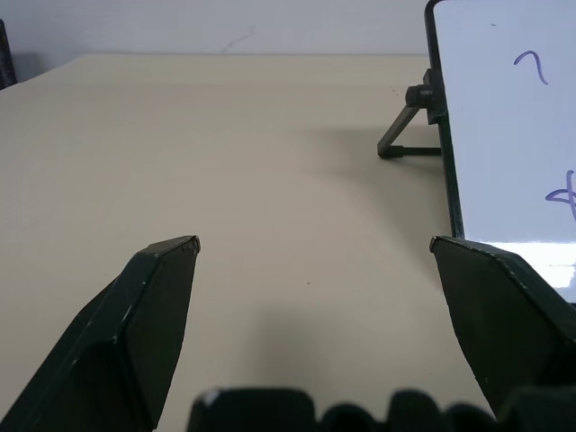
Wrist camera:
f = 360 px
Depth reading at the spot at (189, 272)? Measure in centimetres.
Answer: 9.3 cm
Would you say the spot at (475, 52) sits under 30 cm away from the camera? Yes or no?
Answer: yes
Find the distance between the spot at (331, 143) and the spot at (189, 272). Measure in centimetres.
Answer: 24.8 cm
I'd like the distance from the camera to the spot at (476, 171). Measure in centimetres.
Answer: 18.8 cm
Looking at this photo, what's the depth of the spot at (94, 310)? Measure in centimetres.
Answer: 6.2 cm
